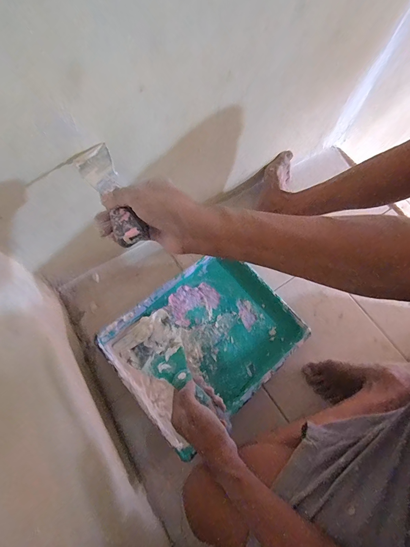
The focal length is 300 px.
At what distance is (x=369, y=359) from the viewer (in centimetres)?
66.1

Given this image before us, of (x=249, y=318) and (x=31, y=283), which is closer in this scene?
(x=31, y=283)

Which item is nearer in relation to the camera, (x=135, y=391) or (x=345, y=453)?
(x=345, y=453)

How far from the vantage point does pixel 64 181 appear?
0.436 meters

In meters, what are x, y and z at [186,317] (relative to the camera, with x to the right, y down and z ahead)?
(-0.040, 0.095, 0.647)

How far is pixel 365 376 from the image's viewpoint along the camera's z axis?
0.548 metres

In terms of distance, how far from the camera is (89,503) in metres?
0.336

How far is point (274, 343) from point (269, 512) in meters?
0.332

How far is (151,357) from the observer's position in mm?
444

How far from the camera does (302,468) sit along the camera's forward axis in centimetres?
37.3

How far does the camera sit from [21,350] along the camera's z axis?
1.225 ft

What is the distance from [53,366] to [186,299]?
0.297 metres

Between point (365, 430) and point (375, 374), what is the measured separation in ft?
0.587

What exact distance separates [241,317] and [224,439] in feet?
1.004

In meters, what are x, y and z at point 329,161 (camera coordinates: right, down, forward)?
(0.343, -0.309, 0.830)

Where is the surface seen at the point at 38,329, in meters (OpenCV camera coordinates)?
(-0.256, 0.085, 0.462)

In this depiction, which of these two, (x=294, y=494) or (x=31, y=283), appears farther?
(x=31, y=283)

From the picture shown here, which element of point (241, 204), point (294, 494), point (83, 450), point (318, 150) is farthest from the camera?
point (318, 150)

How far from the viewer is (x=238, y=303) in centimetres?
66.6

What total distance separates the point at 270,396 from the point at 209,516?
275 mm

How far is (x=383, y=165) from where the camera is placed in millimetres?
502

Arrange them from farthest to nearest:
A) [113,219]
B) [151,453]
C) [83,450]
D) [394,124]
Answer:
[394,124] > [151,453] > [83,450] > [113,219]

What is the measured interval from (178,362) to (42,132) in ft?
1.155
